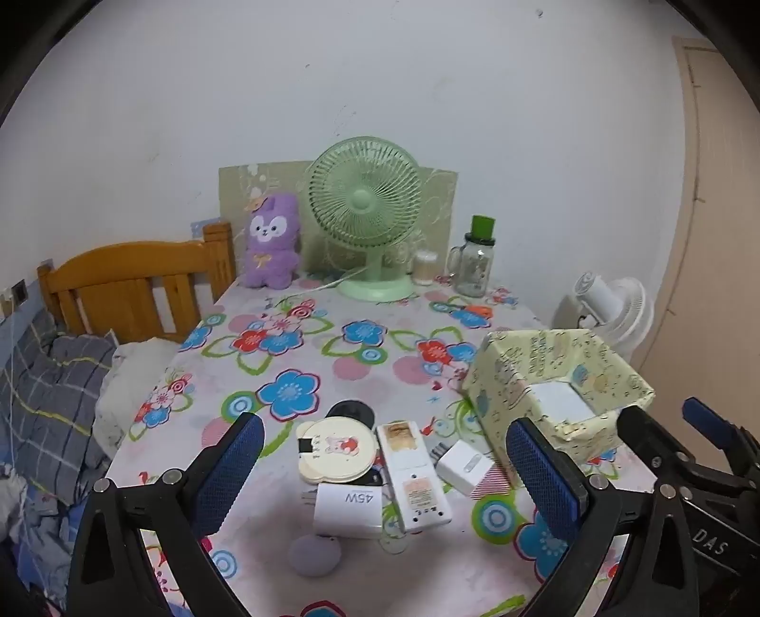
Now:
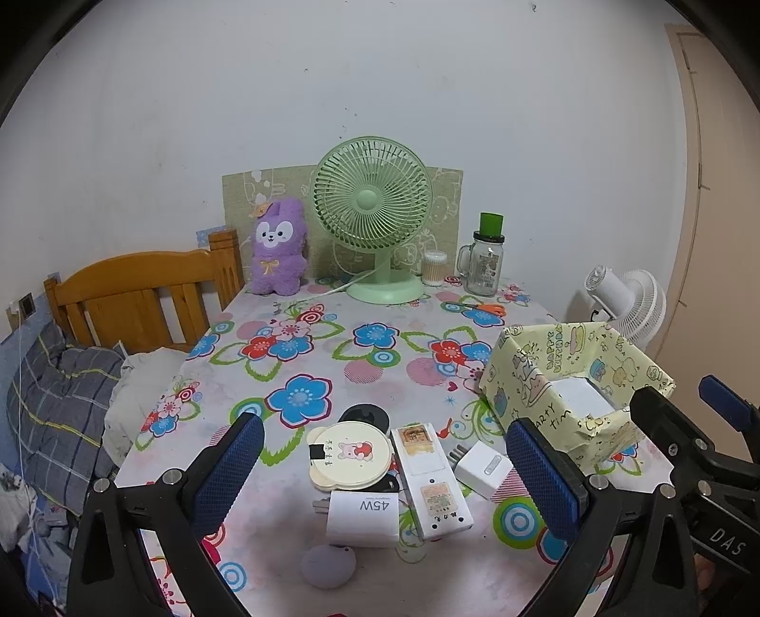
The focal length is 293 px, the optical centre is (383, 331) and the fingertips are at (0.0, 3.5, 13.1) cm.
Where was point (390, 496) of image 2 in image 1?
[374, 490]
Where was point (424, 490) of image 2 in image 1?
[407, 484]
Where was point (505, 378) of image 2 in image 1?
[488, 380]
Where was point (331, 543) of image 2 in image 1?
[317, 533]
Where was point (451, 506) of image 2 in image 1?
[432, 500]
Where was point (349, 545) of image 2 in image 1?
[334, 535]
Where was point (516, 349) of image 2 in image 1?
[499, 353]
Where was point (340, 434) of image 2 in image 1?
[328, 428]
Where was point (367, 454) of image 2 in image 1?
[353, 449]
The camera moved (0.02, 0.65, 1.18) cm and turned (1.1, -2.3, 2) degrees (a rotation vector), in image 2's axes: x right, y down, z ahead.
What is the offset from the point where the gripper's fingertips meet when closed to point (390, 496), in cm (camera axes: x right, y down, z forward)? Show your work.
Same point in image 1: (374, 490)
Lens distortion: too large to triangulate
Estimated depth ~ 21.0 cm
Right of the camera ~ 0.6 cm
Down from the camera ~ 13.4 cm
From the fingertips = (right, down, depth) - fingertips = (0.6, 13.4, 21.0) - (0.0, 3.5, 13.1) = (0.6, 9.9, 7.9) cm
Between the fingers? no
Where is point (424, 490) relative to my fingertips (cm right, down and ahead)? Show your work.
Same point in image 1: (407, 484)
Lens distortion: too large to triangulate
Estimated depth ~ 22.2 cm
Right of the camera ~ 3.5 cm
Down from the camera ~ 13.5 cm
From the fingertips = (right, down, depth) - fingertips = (3.5, 13.5, 22.2) - (0.0, 3.5, 13.1) = (3.5, 10.0, 9.1) cm
Between the fingers? no
